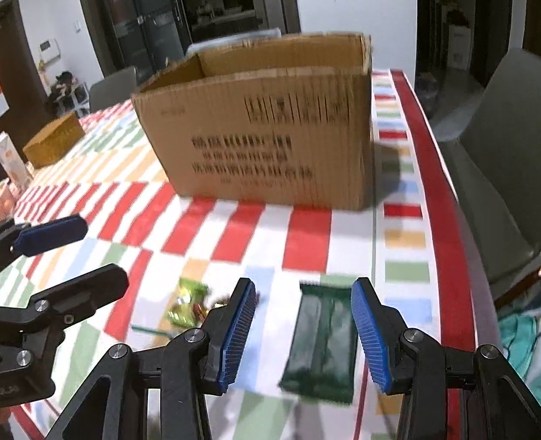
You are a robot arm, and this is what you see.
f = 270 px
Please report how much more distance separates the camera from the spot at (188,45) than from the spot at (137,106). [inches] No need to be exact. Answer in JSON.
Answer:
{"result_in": 46}
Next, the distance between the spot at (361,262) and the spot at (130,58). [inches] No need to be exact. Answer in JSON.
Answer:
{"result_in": 86}
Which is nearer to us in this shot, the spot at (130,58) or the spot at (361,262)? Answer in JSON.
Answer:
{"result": "spot at (361,262)"}
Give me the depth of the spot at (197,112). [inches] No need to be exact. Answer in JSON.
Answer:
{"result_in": 9}
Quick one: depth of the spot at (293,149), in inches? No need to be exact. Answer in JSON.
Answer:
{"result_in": 9}
